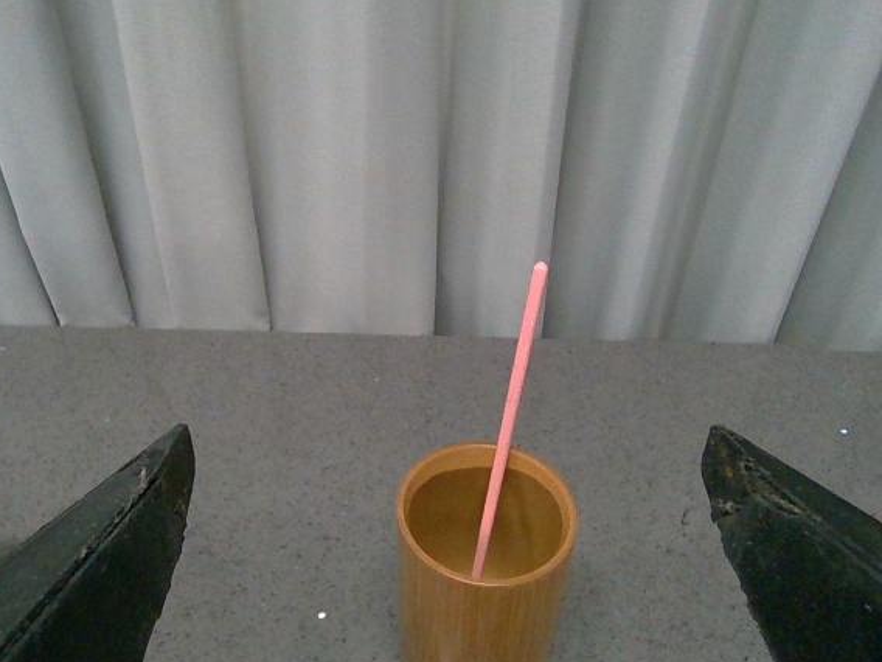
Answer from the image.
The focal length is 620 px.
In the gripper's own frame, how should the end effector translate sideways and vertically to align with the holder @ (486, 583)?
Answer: Right 1.3 in; down 6.3 in.
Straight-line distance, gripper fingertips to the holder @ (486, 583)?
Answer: About 7.3 in.
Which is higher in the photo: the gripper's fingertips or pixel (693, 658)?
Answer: The gripper's fingertips.
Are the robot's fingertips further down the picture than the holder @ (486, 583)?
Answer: No.
